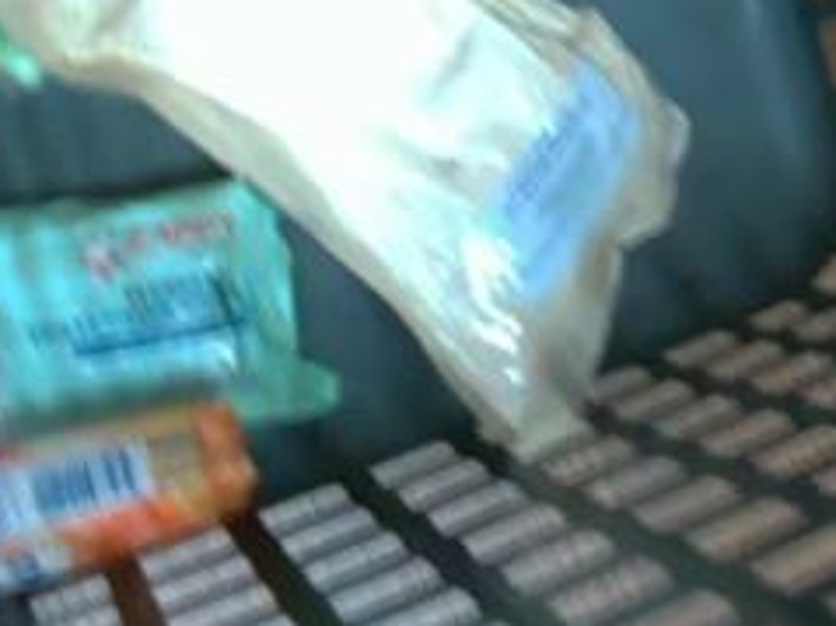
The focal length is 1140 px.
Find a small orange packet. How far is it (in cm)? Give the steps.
Location: (92, 491)
Edges: (79, 427), (122, 553)
Apparent span = √((122 − 79)² + (553 − 427)²) = 133 px
Physical span ≈ 3.7 cm
Depth = focal length × physical span / apparent span = 1140 × 3.7 / 133 = 31.7 cm
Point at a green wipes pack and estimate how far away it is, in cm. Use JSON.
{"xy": [68, 309], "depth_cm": 32.3}
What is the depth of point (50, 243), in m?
0.323
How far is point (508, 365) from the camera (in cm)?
34.5
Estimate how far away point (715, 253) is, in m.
0.414
